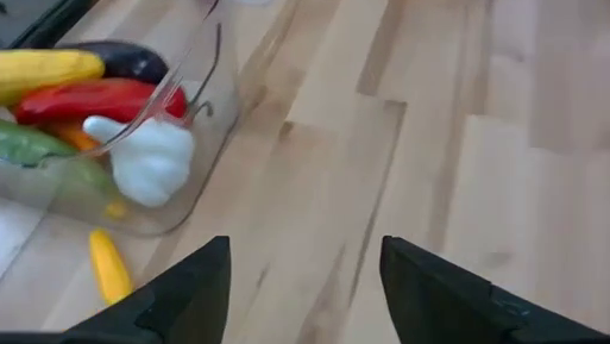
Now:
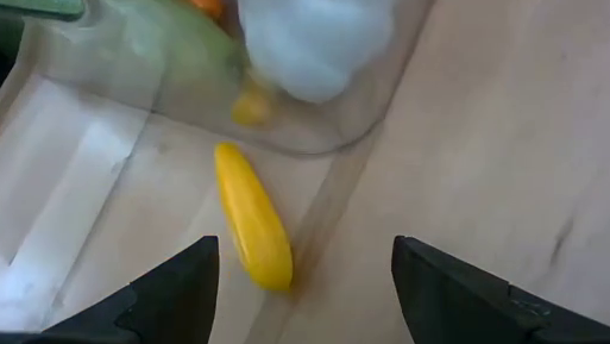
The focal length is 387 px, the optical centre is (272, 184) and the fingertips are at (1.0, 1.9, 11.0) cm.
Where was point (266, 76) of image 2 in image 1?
[125, 194]
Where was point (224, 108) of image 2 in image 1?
[98, 210]
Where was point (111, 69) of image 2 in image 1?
[21, 183]
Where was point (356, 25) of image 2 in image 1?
[172, 171]
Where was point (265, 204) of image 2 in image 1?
[119, 264]
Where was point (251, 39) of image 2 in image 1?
[118, 174]
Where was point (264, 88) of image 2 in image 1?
[123, 200]
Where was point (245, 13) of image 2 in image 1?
[115, 161]
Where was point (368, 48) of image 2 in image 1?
[178, 181]
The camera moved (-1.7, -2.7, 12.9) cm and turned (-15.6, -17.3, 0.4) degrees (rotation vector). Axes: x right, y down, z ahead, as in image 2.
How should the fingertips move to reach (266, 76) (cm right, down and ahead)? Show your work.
In image 1: (125, 194)
Lens distortion: small, but the parallax is too slight for a reliable depth
Depth by eye ≈ 14.1 cm
Right of the camera = (x − centre x) × depth / focal length = (266 − 272) × 14.1 / 387 = -0.2 cm
Down from the camera = (y − centre y) × depth / focal length = (76 − 184) × 14.1 / 387 = -3.9 cm
Offset = (right, down, depth) − fingertips = (-0.2, -3.9, 14.1) − (1.0, 1.9, 11.0) = (-1.2, -5.8, 3.1) cm
Between the fingers? no
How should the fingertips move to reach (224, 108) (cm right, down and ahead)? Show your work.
In image 1: (98, 210)
Lens distortion: small
Without the rotation = (98, 210) rotated by (15.6, 17.3, -0.4) degrees = (224, 106)
Disparity in y = 106 − 108 = -2 px, too small to triangulate
Depth by eye ≈ 16.8 cm
Right of the camera = (x − centre x) × depth / focal length = (224 − 272) × 16.8 / 387 = -2.1 cm
Down from the camera = (y − centre y) × depth / focal length = (108 − 184) × 16.8 / 387 = -3.3 cm
Offset = (right, down, depth) − fingertips = (-2.1, -3.3, 16.8) − (1.0, 1.9, 11.0) = (-3.1, -5.2, 5.8) cm
Between the fingers? no
